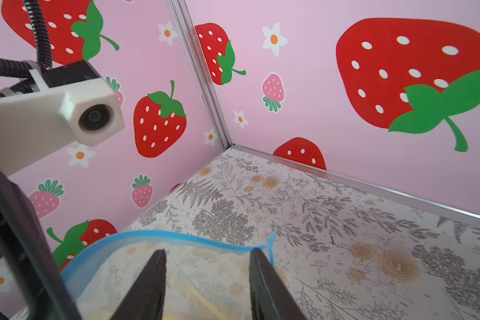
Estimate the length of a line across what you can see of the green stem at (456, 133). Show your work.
Real size ≈ 4.5 cm
Opposite edges: (452, 120), (462, 151)
Size in pixels = √((462 - 452)² + (151 - 120)²) = 33 px
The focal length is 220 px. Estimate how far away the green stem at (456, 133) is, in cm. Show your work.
Distance from the camera = focal length × real size / size in pixels = 220 × 4.5 / 33 = 30.0 cm
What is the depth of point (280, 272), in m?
0.350
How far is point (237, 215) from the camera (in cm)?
48.5
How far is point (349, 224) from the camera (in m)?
0.375
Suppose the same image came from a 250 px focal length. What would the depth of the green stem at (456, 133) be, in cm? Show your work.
Distance from the camera = focal length × real size / size in pixels = 250 × 4.5 / 33 = 34.1 cm
